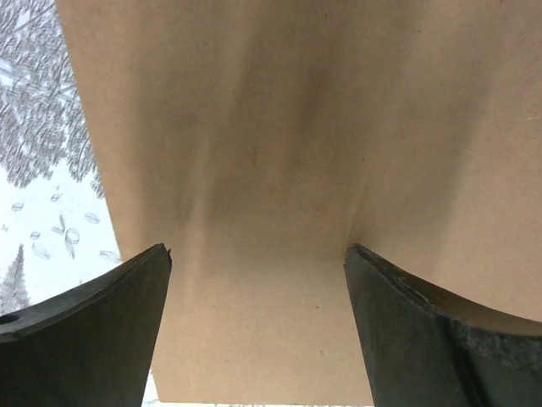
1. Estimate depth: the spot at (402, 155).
about 13.9 centimetres
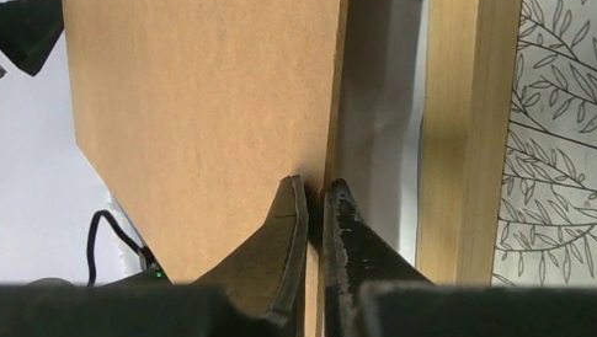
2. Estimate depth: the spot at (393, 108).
about 15.0 centimetres
